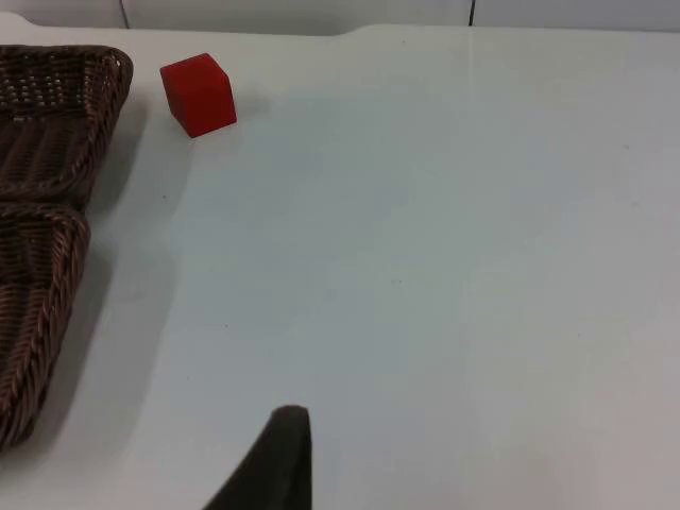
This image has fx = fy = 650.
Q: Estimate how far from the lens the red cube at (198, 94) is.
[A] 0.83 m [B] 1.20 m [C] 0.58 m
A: [C] 0.58 m
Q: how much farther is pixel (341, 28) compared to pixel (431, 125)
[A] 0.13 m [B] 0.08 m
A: [A] 0.13 m
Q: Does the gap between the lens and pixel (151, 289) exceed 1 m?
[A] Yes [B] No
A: [B] No
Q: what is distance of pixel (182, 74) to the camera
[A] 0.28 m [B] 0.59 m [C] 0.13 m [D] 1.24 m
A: [B] 0.59 m
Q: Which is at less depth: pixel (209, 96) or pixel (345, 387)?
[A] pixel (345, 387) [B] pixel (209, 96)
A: [A] pixel (345, 387)
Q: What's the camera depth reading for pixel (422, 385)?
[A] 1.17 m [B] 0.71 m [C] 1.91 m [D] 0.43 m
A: [D] 0.43 m
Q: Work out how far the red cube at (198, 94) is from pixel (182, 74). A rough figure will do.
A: 0.03 m.
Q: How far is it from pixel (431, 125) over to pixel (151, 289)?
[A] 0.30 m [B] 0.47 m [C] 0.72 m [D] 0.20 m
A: [A] 0.30 m
